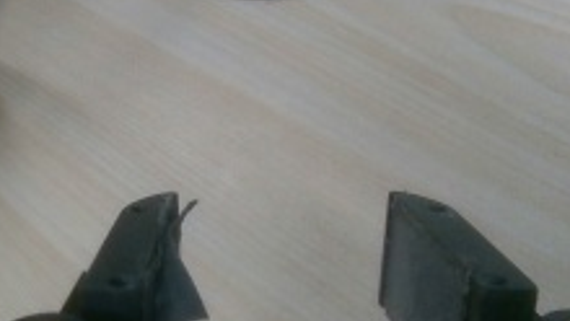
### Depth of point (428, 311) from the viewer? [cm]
8.6 cm

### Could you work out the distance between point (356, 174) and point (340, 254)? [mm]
27 mm

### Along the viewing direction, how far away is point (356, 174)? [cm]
17.7 cm

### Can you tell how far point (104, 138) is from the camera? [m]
0.201 m

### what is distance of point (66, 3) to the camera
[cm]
24.1 cm

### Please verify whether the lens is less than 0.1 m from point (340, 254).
Nope

